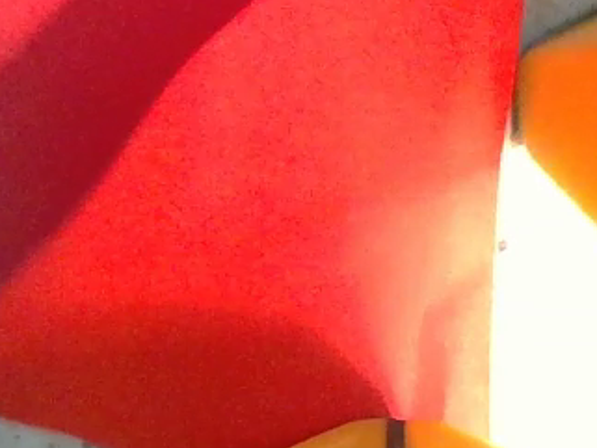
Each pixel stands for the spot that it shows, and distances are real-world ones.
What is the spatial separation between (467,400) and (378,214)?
0.102 feet

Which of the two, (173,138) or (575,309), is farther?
(575,309)

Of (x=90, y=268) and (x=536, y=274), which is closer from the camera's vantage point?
(x=90, y=268)

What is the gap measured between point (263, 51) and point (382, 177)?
0.065 ft

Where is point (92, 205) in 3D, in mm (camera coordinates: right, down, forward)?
(-19, -2, 71)

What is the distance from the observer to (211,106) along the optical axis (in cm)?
7.3

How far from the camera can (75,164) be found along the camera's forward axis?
7.0 centimetres

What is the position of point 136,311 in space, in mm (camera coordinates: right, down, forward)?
(-16, 9, 75)

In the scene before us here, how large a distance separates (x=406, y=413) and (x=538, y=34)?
0.170 feet

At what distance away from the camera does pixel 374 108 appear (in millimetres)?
80

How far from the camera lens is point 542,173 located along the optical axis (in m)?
0.10

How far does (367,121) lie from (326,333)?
2.5 centimetres

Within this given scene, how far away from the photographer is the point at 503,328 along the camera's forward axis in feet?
0.32

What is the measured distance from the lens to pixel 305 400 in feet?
0.28

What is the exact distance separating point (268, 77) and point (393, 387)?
4.1cm

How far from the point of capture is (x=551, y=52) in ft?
0.26

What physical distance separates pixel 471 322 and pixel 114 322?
45mm

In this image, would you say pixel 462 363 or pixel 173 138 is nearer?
pixel 173 138

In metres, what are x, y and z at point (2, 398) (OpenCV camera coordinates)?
(-0.028, 0.017, 0.074)

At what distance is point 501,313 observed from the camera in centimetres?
9.8

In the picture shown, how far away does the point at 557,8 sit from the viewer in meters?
0.09
